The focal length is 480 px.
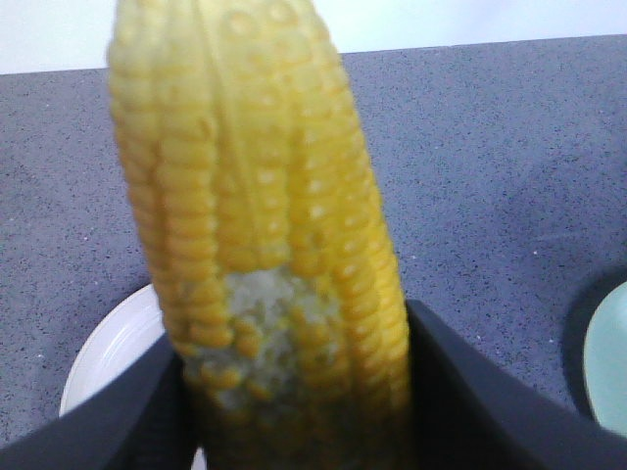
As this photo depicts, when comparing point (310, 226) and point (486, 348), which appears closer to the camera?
point (310, 226)

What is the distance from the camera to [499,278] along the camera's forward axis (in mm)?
432

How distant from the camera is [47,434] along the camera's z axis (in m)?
0.067

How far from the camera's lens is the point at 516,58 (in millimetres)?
570

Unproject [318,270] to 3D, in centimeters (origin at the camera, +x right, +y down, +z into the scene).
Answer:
(0.3, 1.1, 8.4)

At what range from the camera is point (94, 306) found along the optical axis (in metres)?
0.406

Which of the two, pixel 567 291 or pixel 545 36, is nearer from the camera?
pixel 567 291

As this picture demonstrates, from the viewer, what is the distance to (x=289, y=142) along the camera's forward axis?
7.7 centimetres

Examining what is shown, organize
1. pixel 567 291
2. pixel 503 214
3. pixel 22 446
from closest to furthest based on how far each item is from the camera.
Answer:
pixel 22 446, pixel 567 291, pixel 503 214

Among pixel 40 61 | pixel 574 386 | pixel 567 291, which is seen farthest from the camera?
pixel 40 61

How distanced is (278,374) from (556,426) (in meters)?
0.044

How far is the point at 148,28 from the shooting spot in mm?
74

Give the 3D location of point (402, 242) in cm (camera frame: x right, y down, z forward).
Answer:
(9.2, 3.0, 44.6)

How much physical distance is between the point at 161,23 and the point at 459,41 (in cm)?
56.7

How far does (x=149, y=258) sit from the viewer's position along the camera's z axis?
0.282ft

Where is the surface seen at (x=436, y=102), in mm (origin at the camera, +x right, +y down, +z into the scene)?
(146, -118, 532)

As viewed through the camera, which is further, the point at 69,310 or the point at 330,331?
the point at 69,310

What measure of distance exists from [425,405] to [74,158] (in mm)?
465

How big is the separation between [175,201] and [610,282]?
1.535 ft

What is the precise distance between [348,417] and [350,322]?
0.74 inches

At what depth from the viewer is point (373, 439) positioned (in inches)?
3.67

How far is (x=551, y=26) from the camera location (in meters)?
0.574

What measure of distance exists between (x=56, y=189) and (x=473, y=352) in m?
0.458
